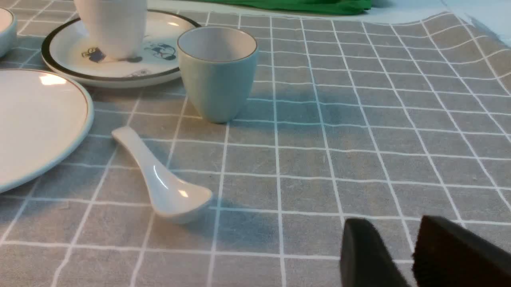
The actual length of the black-rimmed white cup seen at (217, 49) is close to 94 mm.
The black-rimmed white cup seen at (217, 49) is roughly 67 mm across.
The camera is separated from the black-rimmed white cup seen at (217, 49) by 365 mm.
